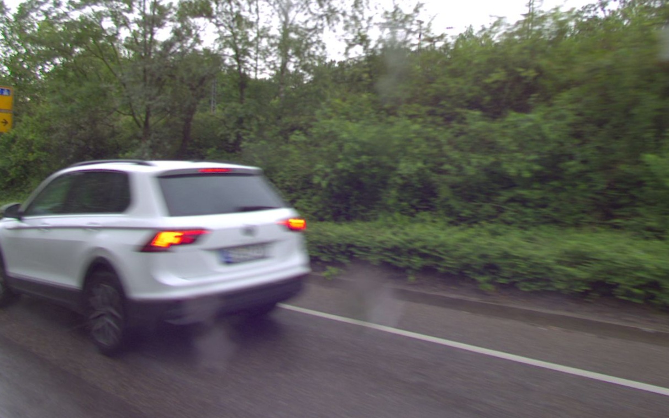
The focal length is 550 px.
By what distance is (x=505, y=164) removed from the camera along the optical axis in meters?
7.78

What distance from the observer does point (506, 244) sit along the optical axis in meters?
6.45

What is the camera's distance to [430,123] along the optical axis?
9.42 meters

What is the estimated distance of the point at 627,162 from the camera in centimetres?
685

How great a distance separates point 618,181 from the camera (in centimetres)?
686

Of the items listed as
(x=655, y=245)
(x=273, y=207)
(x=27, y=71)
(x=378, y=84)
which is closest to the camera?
(x=273, y=207)

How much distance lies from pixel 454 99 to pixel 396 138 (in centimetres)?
176

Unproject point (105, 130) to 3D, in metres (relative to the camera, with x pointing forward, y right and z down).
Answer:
(16.99, -7.02, -2.36)

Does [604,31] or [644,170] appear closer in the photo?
[644,170]

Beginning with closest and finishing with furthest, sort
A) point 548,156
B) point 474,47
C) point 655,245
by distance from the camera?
1. point 655,245
2. point 548,156
3. point 474,47

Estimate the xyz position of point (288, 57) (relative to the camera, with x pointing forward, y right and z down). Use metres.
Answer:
(12.33, -1.03, -3.36)

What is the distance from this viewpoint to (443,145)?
8.86 meters

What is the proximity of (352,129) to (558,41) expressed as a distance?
12.2 feet

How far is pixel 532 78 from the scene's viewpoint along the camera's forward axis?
30.2ft

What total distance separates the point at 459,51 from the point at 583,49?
2.12 m

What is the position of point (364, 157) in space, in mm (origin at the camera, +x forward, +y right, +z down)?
(8507, 479, -779)

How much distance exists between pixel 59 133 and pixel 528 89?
15.7 metres

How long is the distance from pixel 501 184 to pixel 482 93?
6.74 ft

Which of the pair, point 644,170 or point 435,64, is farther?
point 435,64

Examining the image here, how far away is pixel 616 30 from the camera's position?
26.3ft

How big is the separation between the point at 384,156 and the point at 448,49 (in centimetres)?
389

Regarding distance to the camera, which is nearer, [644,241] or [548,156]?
[644,241]

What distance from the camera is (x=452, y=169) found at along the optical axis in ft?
27.7
